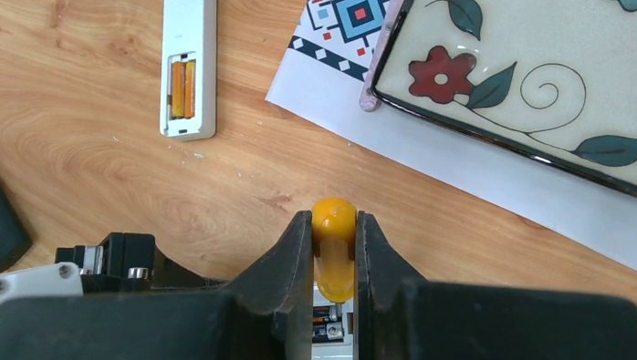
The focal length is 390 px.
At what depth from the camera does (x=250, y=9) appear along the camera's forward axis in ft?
1.00

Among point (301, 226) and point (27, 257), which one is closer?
point (301, 226)

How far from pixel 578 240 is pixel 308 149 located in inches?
6.82

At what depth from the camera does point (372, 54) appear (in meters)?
0.26

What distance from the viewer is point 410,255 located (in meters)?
0.24

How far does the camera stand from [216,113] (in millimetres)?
298

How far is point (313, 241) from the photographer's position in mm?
130

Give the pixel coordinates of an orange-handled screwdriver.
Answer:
(332, 212)

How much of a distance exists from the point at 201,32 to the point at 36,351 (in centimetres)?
29.1

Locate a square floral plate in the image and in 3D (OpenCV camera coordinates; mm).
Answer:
(588, 54), at (157, -74, 221)

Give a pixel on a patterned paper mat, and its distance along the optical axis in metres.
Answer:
(350,7), 0.275 metres

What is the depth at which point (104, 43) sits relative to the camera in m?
0.34

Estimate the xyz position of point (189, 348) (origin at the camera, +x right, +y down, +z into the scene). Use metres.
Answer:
(-0.011, 0.015, 0.034)

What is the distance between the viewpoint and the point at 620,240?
0.21 metres

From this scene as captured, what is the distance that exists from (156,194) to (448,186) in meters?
0.21

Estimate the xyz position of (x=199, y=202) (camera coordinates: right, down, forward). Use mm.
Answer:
(-87, 17, 290)

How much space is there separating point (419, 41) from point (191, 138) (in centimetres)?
17.4

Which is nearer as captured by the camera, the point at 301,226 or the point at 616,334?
the point at 616,334

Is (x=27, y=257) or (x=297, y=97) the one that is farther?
(x=27, y=257)

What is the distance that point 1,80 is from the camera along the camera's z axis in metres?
0.37
